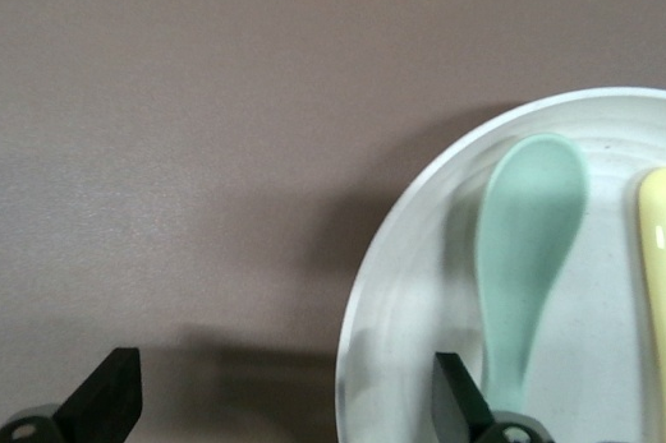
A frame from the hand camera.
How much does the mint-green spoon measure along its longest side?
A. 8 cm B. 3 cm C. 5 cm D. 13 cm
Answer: A.
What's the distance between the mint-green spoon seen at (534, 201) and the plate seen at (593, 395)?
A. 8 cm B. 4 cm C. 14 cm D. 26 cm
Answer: A.
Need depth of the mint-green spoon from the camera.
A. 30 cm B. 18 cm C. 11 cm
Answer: B.
